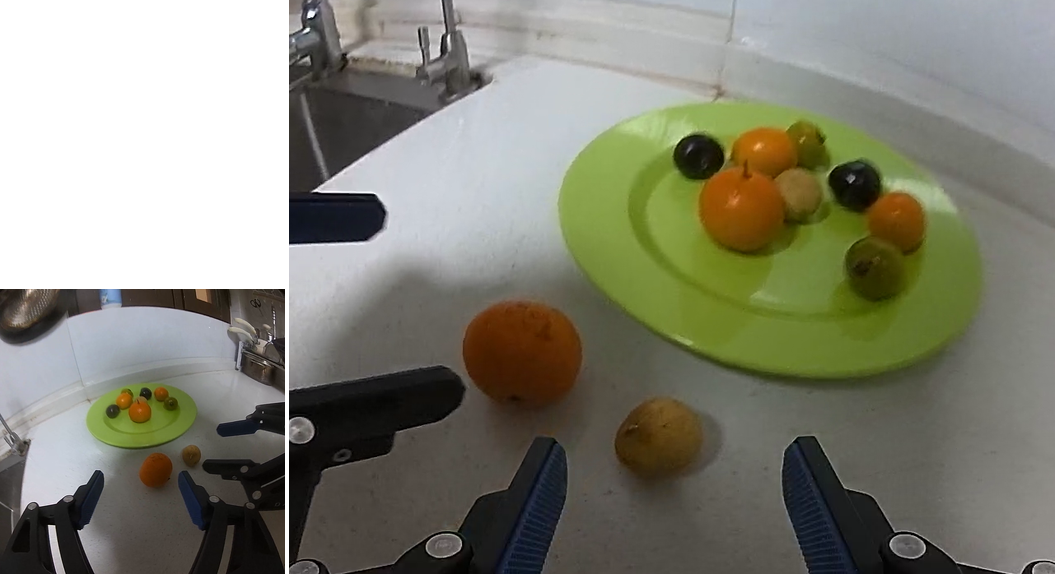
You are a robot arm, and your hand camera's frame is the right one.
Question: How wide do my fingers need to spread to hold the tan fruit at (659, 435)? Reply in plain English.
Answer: The span of the tan fruit at (659, 435) from edge to edge is 2.7 cm.

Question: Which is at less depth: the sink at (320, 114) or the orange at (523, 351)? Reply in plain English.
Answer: The sink at (320, 114) and the orange at (523, 351) differ in depth, and the closer of them is the orange.

